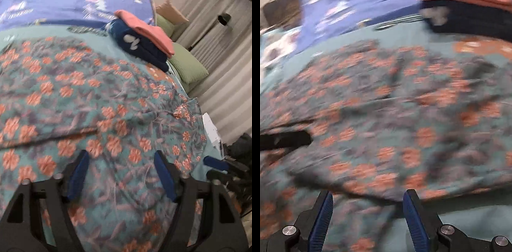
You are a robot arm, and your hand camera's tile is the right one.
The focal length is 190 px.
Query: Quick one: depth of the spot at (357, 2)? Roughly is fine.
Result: 84 centimetres.
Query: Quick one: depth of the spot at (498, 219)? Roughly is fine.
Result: 11 centimetres.
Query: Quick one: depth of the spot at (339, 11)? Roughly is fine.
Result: 90 centimetres.
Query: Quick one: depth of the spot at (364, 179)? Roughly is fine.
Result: 16 centimetres.
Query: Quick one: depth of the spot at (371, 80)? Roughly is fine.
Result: 27 centimetres.
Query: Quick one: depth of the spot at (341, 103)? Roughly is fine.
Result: 25 centimetres.
